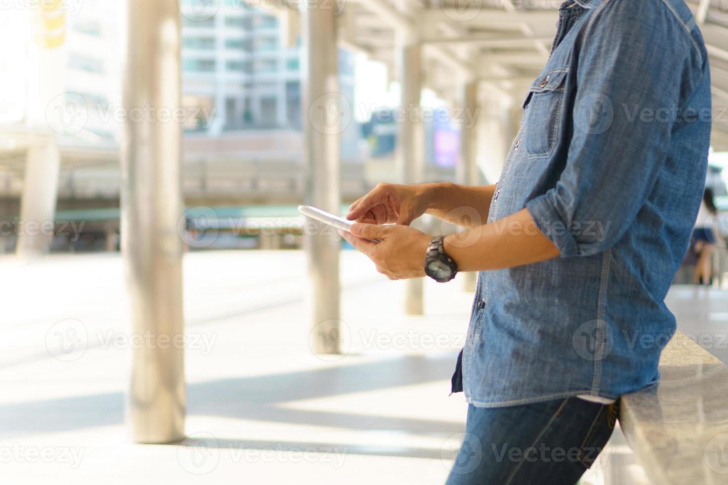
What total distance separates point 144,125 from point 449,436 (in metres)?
2.71

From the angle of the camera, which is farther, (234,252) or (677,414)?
(234,252)

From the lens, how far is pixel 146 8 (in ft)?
14.9

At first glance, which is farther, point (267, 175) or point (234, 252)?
point (267, 175)

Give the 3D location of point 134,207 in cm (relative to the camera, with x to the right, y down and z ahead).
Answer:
(-139, -21, 455)

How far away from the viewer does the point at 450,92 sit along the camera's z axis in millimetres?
20047

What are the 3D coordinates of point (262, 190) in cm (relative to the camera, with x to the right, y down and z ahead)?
(-479, -244, 3531)

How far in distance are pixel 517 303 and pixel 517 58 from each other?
13.3 meters

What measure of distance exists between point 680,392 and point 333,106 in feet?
20.9

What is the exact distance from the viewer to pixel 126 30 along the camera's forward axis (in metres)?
4.55

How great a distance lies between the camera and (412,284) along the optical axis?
1045cm

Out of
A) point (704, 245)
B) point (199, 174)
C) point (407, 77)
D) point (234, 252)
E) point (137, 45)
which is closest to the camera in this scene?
point (137, 45)

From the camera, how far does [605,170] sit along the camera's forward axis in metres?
1.14

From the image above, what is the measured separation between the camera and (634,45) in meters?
1.15

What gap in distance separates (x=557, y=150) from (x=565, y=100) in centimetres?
8

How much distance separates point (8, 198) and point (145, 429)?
38.8m

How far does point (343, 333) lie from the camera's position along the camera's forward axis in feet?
29.5

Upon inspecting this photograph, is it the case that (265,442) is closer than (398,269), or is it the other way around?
(398,269)

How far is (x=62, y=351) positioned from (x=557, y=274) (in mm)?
7742

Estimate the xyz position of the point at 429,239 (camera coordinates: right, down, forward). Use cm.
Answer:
(12, -1, 137)

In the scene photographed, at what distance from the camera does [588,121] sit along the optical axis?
1149 millimetres

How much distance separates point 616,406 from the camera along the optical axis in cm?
132

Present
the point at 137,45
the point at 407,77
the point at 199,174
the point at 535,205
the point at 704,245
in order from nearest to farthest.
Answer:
the point at 535,205 < the point at 137,45 < the point at 407,77 < the point at 704,245 < the point at 199,174
